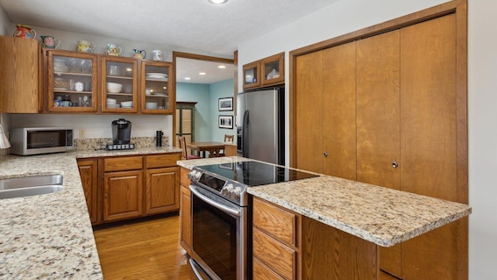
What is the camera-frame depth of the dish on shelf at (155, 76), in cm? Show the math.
Edges: (146, 75), (167, 76)
Physical size across the line of sight: about 29.1 cm
Size in pixels = sqrt((167 - 146)^2 + (76 - 75)^2) = 21 px
Focal length: about 280 px
Distance from the camera = focal length * physical size / size in pixels = 280 * 29.1 / 21 = 388.0 cm
